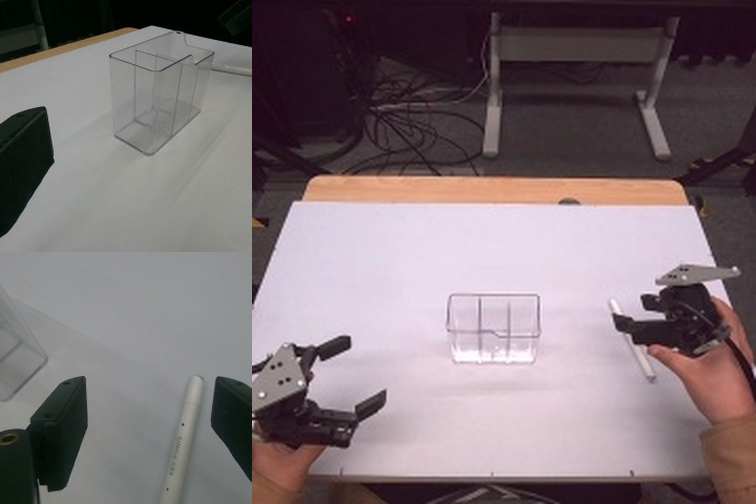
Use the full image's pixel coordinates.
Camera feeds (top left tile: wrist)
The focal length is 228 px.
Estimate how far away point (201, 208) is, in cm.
20.4
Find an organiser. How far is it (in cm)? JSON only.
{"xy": [158, 95], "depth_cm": 21.2}
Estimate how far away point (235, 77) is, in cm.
43.0
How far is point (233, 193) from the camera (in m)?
0.217
